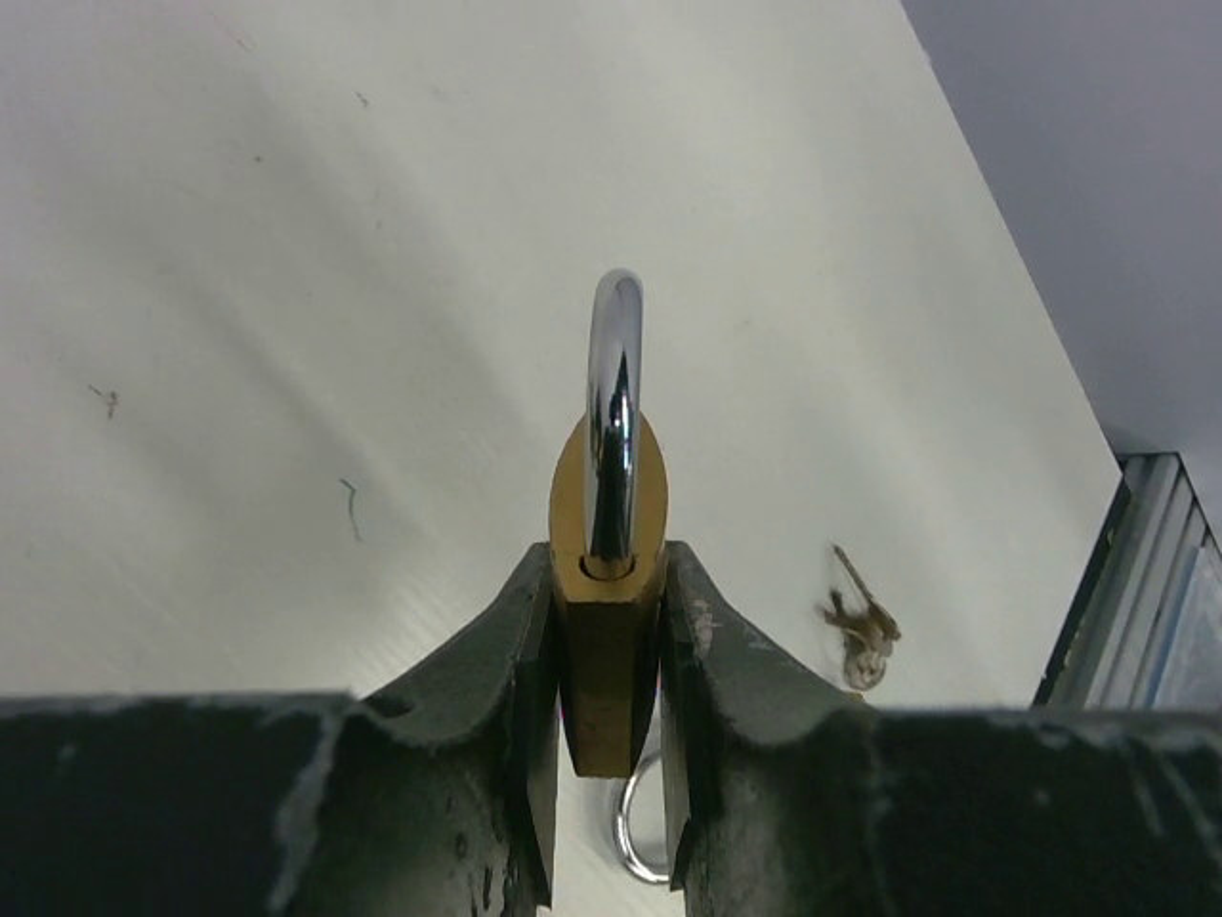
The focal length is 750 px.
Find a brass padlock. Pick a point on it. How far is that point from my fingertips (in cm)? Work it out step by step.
Where the fingertips would meet: pixel (611, 553), depth ≈ 14.9 cm
Brass padlock: pixel (608, 486), depth ≈ 9.2 cm
Forward = object depth - fingertip depth = 9.2 - 14.9 = -5.7 cm
Right of the fingertips ≈ 0.1 cm
Down from the fingertips ≈ -1.6 cm
Total distance = sqrt(forward^2 + right^2 + down^2) = sqrt((-5.7)^2 + 0.1^2 + (-1.6)^2) = 5.9 cm
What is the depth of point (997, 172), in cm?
46.2
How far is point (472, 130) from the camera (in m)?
0.225
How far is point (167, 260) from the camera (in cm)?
17.5
